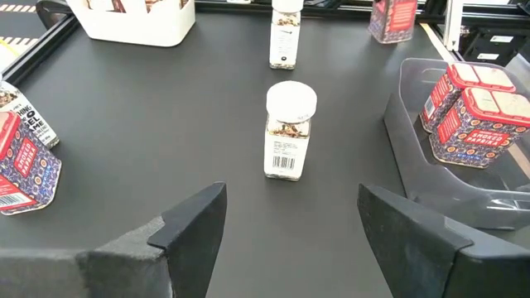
which way does the white-lidded jar located at (291, 96) need to move to get to the pink-lidded box located at (30, 165)? left or right?
=> left
I need the image direction: is the pink-lidded box located at (30, 165) up or down from the white-lidded jar located at (291, 96) in this shot?
=> down
Would advancing the gripper 8 cm along its pointing direction leave the fingertips short of the point level with the white-lidded jar located at (291, 96)? (Y/N)
=> Y
